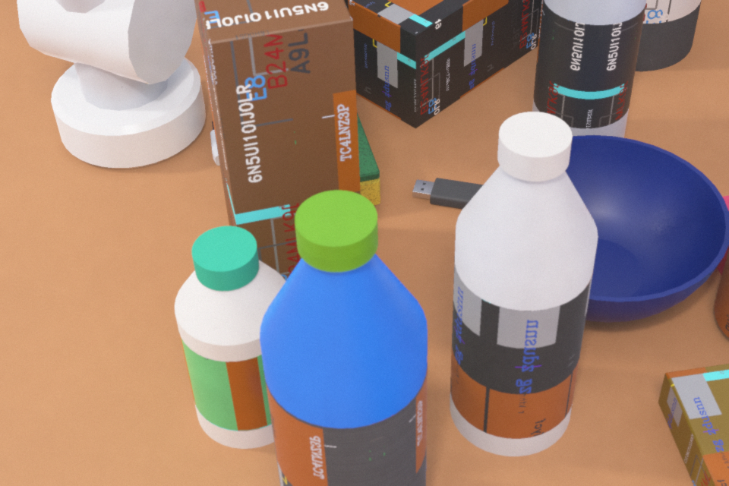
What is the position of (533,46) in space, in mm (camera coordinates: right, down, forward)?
(123, -143, 829)

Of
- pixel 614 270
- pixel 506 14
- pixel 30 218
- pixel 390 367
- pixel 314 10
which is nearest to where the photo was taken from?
pixel 390 367

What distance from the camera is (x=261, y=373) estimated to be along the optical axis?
550 millimetres

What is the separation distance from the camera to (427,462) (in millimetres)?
577

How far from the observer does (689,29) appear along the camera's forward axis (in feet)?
2.632

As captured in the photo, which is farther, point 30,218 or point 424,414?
point 30,218

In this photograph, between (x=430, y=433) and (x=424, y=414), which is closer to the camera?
(x=424, y=414)

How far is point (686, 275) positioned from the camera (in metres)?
0.641

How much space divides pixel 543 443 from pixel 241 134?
0.216 metres

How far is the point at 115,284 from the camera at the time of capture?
67.4 centimetres

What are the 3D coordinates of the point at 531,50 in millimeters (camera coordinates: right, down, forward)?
(121, -140, 830)

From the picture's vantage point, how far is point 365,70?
2.545ft

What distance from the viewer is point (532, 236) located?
484 mm

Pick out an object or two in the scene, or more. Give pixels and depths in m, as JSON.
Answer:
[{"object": "bottle", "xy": [228, 336], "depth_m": 0.530}]

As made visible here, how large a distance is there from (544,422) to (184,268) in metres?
0.241

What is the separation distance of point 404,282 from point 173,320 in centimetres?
13.5

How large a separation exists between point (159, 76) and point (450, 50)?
190mm

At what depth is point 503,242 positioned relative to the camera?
19.21 inches
